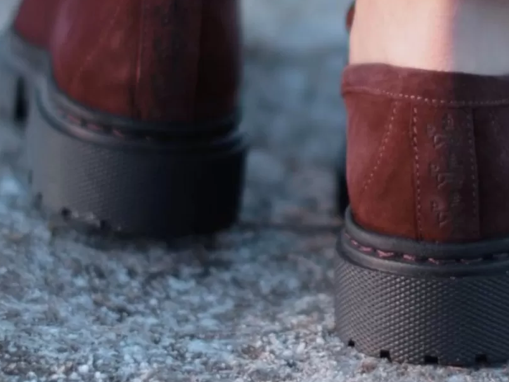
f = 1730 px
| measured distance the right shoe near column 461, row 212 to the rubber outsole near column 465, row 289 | 25mm. |
